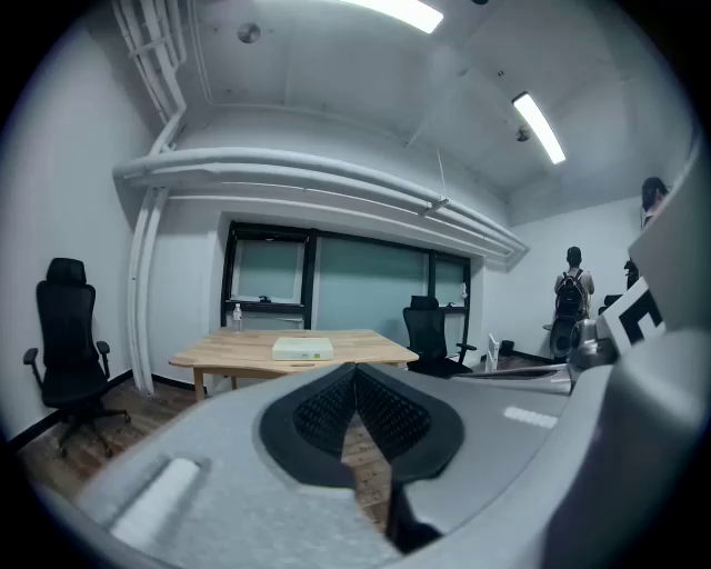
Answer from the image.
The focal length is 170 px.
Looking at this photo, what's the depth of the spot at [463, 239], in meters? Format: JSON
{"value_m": 2.233}
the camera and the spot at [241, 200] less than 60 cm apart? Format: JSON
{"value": false}
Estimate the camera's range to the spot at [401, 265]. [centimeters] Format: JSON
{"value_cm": 224.4}
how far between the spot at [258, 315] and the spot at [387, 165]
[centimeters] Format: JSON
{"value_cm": 229.1}
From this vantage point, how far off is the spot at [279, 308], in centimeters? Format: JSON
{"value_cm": 167.6}
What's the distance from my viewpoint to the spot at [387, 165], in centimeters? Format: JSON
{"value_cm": 177.5}
